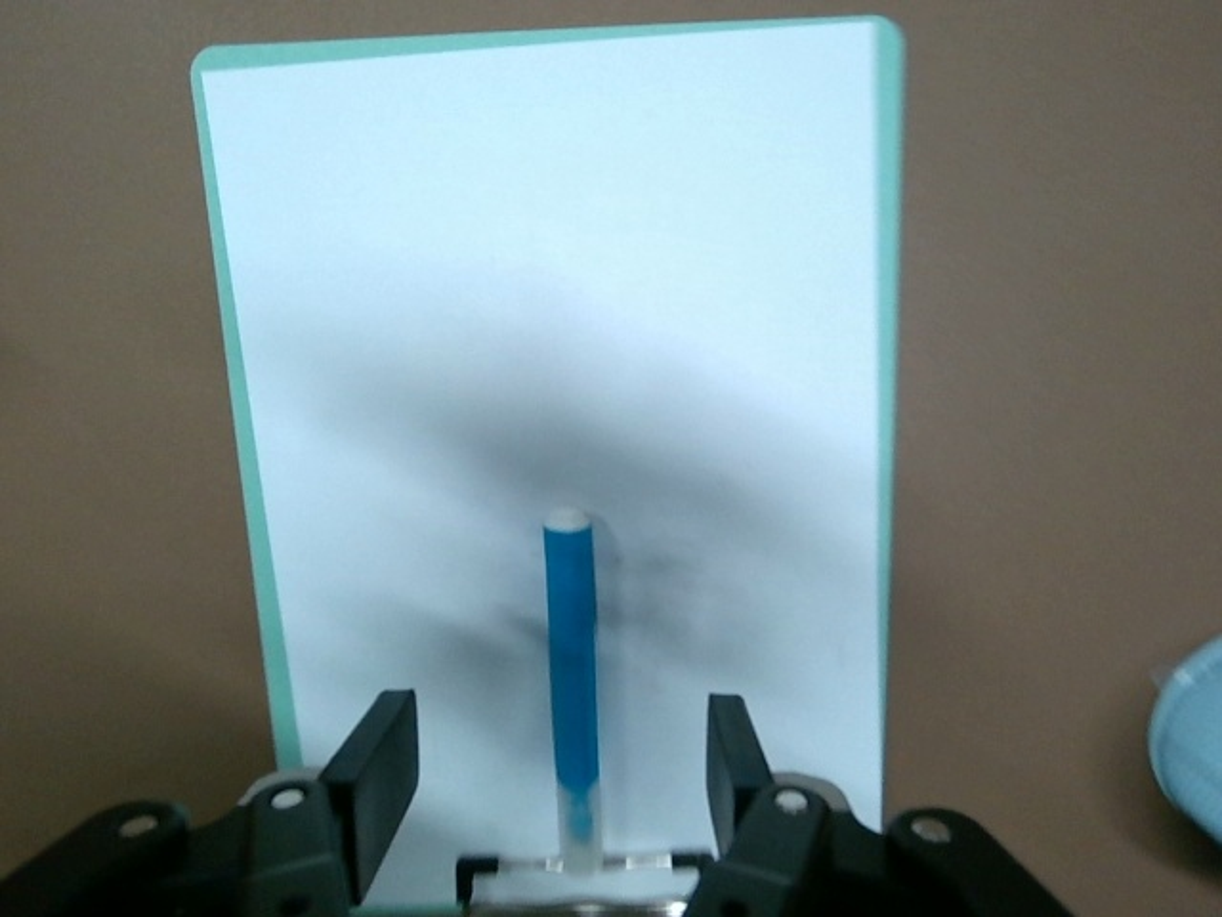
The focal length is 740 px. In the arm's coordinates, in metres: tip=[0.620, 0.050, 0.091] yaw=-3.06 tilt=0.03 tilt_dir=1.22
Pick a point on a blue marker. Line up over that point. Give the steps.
Blue marker: pixel (569, 665)
Spot straight below the gripper: (583, 606)
Error right in the picture ≈ -0.005 m
Error up in the picture ≈ -0.021 m
Picture right, in the arm's axes = (cos(yaw), sin(yaw)) = (cos(-3.06), sin(-3.06)) = (-0.997, -0.082)
Picture up, in the arm's axes = (-sin(yaw), cos(yaw)) = (0.082, -0.997)
Move = error right × picture right + error up × picture up = -0.005 × (-0.997, -0.082) + (-0.021) × (0.082, -0.997) = (0.003, 0.021) m
New position = tip + move = (0.620, 0.050) + (0.003, 0.021) = (0.623, 0.071) m
Distance to move = √(0.003² + 0.021²) = 0.021 m
Already lined up (within 0.02 m)? 0.021 ≥ 0.02, so no
